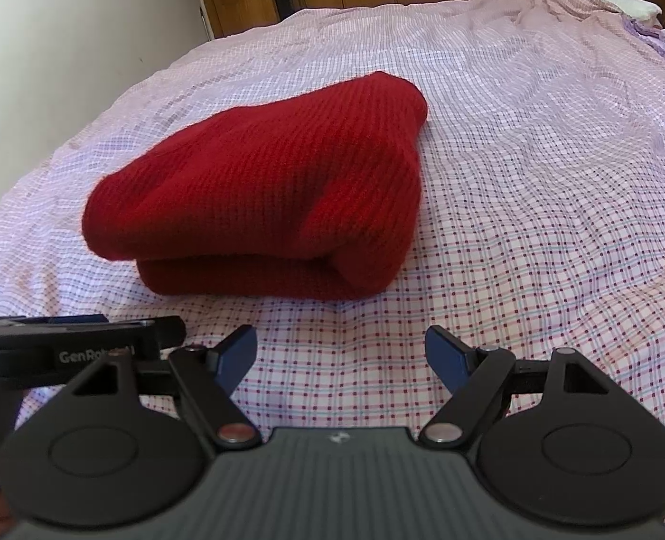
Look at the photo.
Measured from the camera, the point at x=77, y=42 sits behind the point at x=278, y=280 by 1331 mm.
Measured from the camera, the point at x=501, y=142 sits behind the point at x=533, y=269 by 99 mm.
Measured from the camera, the point at x=146, y=70 sits behind the point at x=367, y=279 by 2058 mm.
The range from the camera to the point at x=357, y=358 is 181 mm.
The Euclidean distance from the point at x=533, y=269 to the point at x=357, y=358 measures 111 mm.
The segment joining the point at x=146, y=70 and the point at x=278, y=280 has a length of 2969 mm.
The point at x=367, y=279 and the point at x=77, y=42 are 2653 mm apart.
